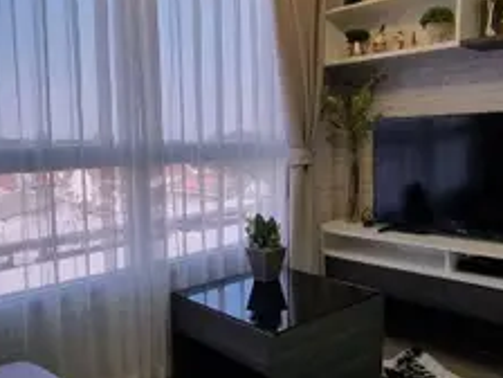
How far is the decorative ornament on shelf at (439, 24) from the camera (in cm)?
274.6
